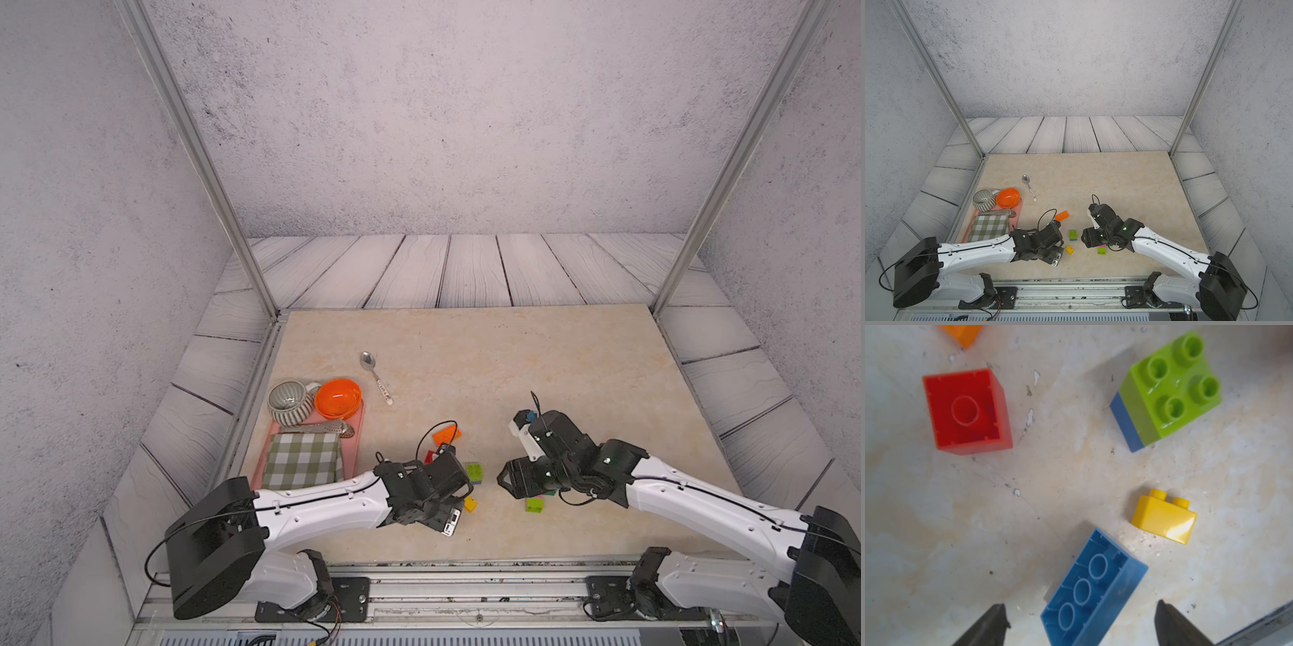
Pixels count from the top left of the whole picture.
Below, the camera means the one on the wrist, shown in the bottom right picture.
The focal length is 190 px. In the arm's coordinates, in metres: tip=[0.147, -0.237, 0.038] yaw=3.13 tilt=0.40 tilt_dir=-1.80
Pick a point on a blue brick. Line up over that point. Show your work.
Blue brick: pixel (1093, 592)
Spot straight below the gripper: (1075, 602)
Offset right in the image ~ 0.010 m
Offset up in the image ~ 0.006 m
Image right, in the arm's axes = (cos(yaw), sin(yaw)) = (cos(3.13), sin(3.13)) = (-1.000, 0.012)
Image up, in the arm's axes = (-sin(yaw), cos(yaw)) = (-0.012, -1.000)
Move = offset right * image right + offset up * image up = 0.010 * (-1.000, 0.012) + 0.006 * (-0.012, -1.000) = (-0.010, -0.006) m
New position = tip + move = (0.147, -0.237) + (-0.010, -0.006) = (0.137, -0.243) m
Length of the move = sqrt((-0.010)**2 + (-0.006)**2) = 0.012 m
Lined up before moving (within 0.02 m)? 0.012 < 0.02, so yes
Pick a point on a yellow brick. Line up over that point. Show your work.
Yellow brick: pixel (1164, 517)
Spot straight below the gripper: (1075, 602)
Offset right in the image ~ 0.052 m
Offset up in the image ~ 0.042 m
Image right, in the arm's axes = (cos(yaw), sin(yaw)) = (cos(3.13), sin(3.13)) = (-1.000, 0.012)
Image up, in the arm's axes = (-sin(yaw), cos(yaw)) = (-0.012, -1.000)
Move = offset right * image right + offset up * image up = 0.052 * (-1.000, 0.012) + 0.042 * (-0.012, -1.000) = (-0.053, -0.041) m
New position = tip + move = (0.147, -0.237) + (-0.053, -0.041) = (0.094, -0.278) m
Length of the move = sqrt((-0.053)**2 + (-0.041)**2) = 0.067 m
Lined up before moving (within 0.02 m)? 0.067 >= 0.02, so no
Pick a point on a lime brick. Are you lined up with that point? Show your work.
Lime brick: pixel (1174, 386)
Spot straight below the gripper: (1075, 602)
Offset right in the image ~ 0.040 m
Offset up in the image ~ 0.096 m
Image right, in the arm's axes = (cos(yaw), sin(yaw)) = (cos(3.13), sin(3.13)) = (-1.000, 0.012)
Image up, in the arm's axes = (-sin(yaw), cos(yaw)) = (-0.012, -1.000)
Move = offset right * image right + offset up * image up = 0.040 * (-1.000, 0.012) + 0.096 * (-0.012, -1.000) = (-0.041, -0.096) m
New position = tip + move = (0.147, -0.237) + (-0.041, -0.096) = (0.106, -0.333) m
Length of the move = sqrt((-0.041)**2 + (-0.096)**2) = 0.104 m
Lined up (within 0.02 m)? 0.104 >= 0.02, so no
